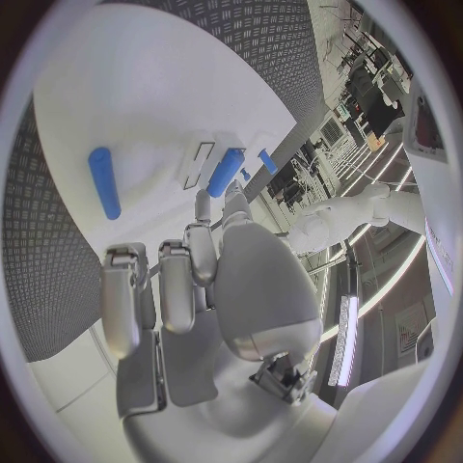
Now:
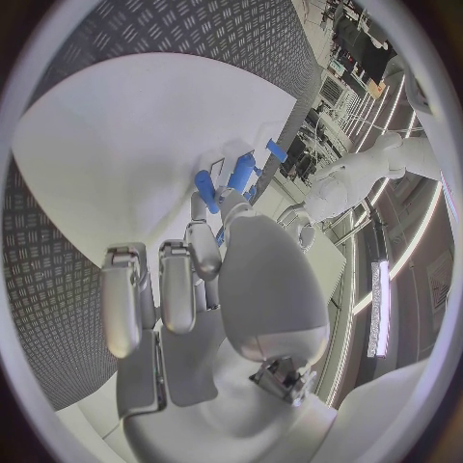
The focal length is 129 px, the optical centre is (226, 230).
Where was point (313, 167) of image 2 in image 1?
[300, 196]
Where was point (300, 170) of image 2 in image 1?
[287, 195]
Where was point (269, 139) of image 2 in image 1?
[263, 148]
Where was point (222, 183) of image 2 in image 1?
[209, 169]
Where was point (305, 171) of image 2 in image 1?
[291, 197]
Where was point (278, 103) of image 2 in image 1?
[278, 118]
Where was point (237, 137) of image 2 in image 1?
[232, 131]
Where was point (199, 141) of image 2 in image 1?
[195, 117]
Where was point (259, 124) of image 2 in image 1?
[256, 129]
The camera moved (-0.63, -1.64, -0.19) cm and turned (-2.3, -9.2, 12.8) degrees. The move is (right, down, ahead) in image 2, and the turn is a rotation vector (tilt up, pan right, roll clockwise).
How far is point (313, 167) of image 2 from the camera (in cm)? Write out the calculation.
In image 1: (300, 196)
Lens distortion: too large to triangulate
Depth: about 157.7 cm
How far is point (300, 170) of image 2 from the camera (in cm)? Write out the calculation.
In image 1: (287, 195)
Lens distortion: too large to triangulate
Depth: about 166.8 cm
